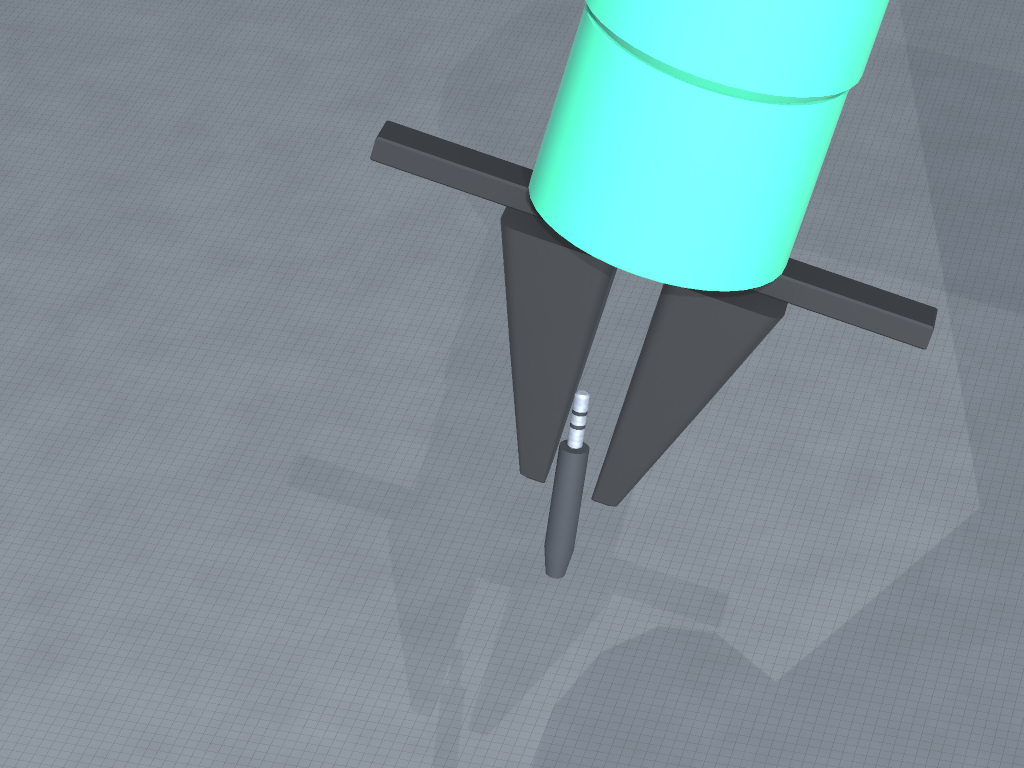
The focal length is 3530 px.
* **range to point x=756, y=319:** 0.77 meters
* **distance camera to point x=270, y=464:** 2.91 meters
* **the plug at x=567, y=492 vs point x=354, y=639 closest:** the plug at x=567, y=492
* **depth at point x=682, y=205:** 0.75 meters
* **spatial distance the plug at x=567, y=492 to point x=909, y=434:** 2.14 meters
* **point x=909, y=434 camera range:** 2.93 meters
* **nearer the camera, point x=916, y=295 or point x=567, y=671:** point x=567, y=671
